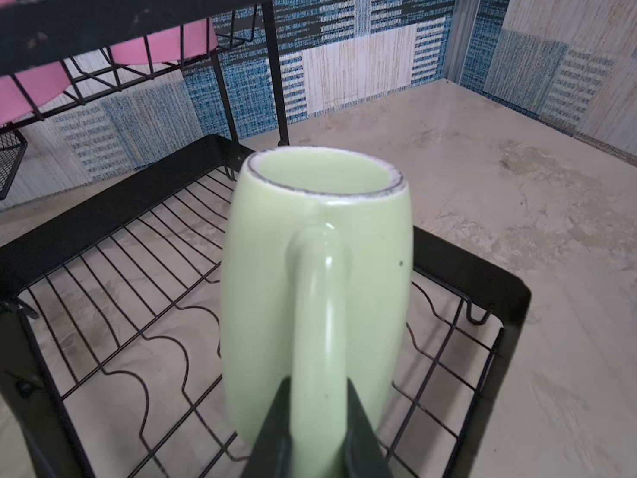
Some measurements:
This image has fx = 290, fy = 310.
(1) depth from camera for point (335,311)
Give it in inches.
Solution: I'd estimate 2.7 inches.
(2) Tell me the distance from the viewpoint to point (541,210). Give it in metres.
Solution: 0.364 metres from the camera.
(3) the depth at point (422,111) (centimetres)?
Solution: About 55.5 centimetres from the camera.
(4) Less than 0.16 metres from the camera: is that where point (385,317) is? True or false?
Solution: true
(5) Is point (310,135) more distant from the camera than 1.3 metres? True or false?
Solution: false
